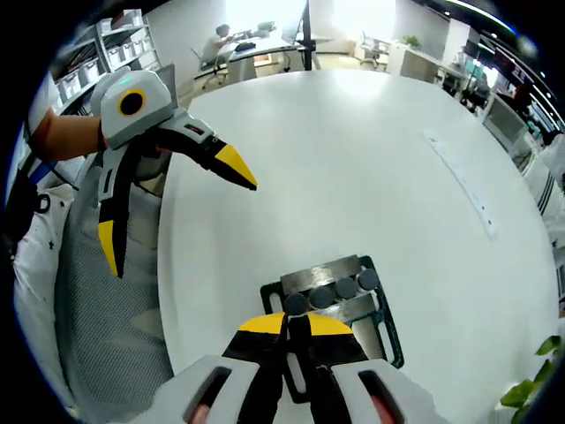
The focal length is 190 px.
Quick one: depth of the spot at <400, 181>? 27.0 cm.
Please tell me the depth of the spot at <146, 230> as seen from the camera. 25.4 cm.
What's the distance from my viewpoint to the spot at <350, 300>? 15.7 cm.
